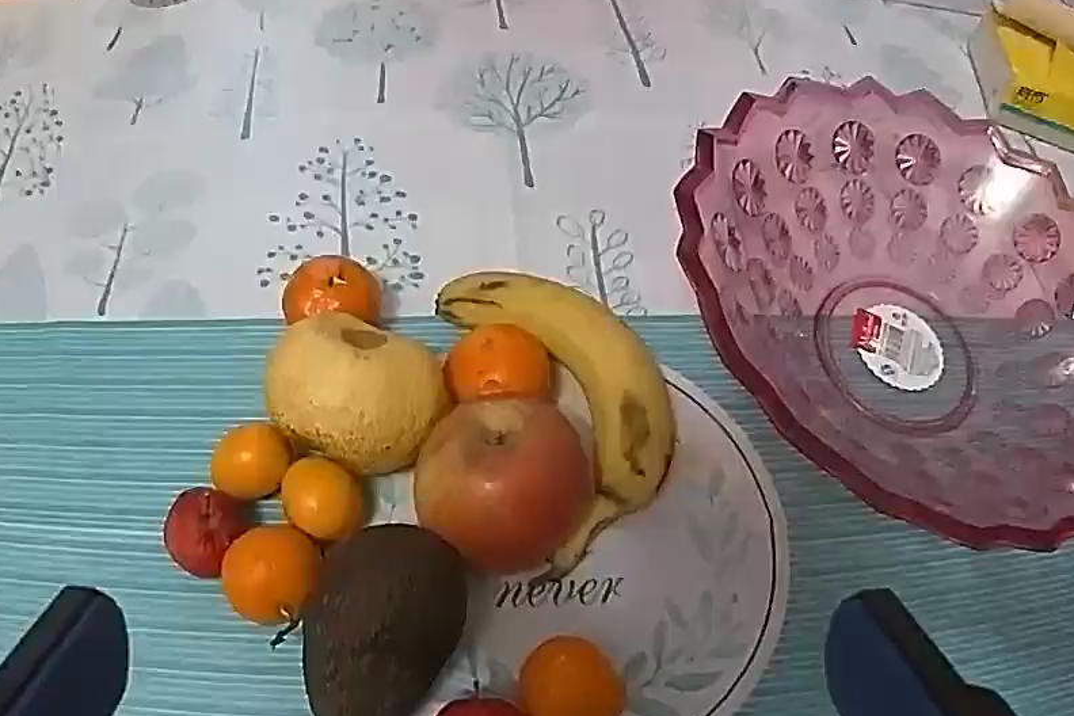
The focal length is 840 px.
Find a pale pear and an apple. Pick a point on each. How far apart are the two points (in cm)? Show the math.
Pale pear: at (354, 392), depth ≈ 30.9 cm
Apple: at (503, 480), depth ≈ 29.3 cm
Difference across the image ≈ 6.3 cm
Depth difference = 30.9 - 29.3 = 1.6 cm
Straight-line distance = sqrt(difference across the image^2 + depth difference^2) = sqrt(6.3^2 + 1.6^2) = 6.5 cm
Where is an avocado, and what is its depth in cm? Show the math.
Position in the image: (379, 636)
Edges: (308, 595), (442, 672)
Size in the image = sqrt((442 - 308)^2 + (672 - 595)^2) = 155 px
Physical size ≈ 5.4 cm
Distance from the camera = focal length * physical size / size in the image = 840 * 5.4 / 155 = 29.3 cm
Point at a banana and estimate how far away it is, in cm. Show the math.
Position in the image: (595, 379)
Edges: (507, 271), (647, 505)
Size in the image = sqrt((647 - 507)^2 + (505 - 271)^2) = 273 px
Physical size ≈ 12.3 cm
Distance from the camera = focal length * physical size / size in the image = 840 * 12.3 / 273 = 37.8 cm
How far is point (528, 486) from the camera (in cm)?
29.4
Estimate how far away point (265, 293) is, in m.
0.409
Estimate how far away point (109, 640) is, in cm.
10.3
